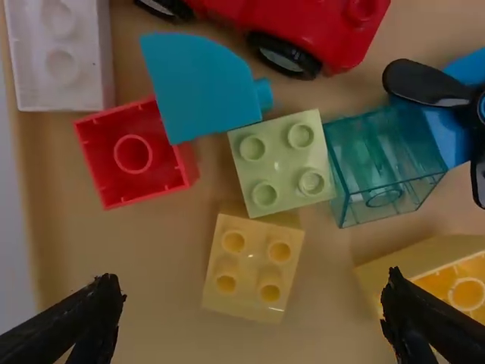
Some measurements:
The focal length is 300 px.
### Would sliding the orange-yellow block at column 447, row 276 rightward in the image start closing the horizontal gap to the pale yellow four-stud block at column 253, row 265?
no

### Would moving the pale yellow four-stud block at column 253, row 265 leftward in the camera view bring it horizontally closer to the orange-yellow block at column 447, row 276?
no

